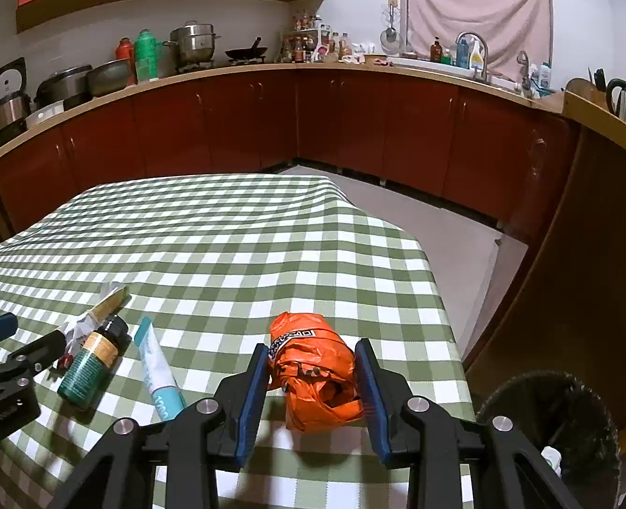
In this image, which is closer: the surface at (84,408) or the surface at (255,179)? Use a full sentence. Between the surface at (84,408) and the surface at (255,179), the lens is nearest to the surface at (84,408).
Of the surface at (156,172) and the surface at (250,232), which has the smaller depth? Use a full sentence. Between the surface at (156,172) and the surface at (250,232), the one more in the foreground is the surface at (250,232).
For this image, determine the depth of the surface at (518,171). Report lengths in mm. Use a full sentence. Looking through the camera, the surface at (518,171) is about 1182 millimeters away.
Check: the surface at (212,149) nearer than 950 millimeters to camera? Write 1 for yes and 0 for no. 0
What's the z-distance of the surface at (306,201) from the camera? Report lengths in mm. Use a full sentence. Along the camera's viewing axis, the surface at (306,201) is 337 millimeters out.
I need the actual distance from the surface at (255,179) to the surface at (84,408), not the on-screen one. Report lengths in mm. Use a full sentence. A string stretched from the surface at (255,179) to the surface at (84,408) would measure 372 millimeters.
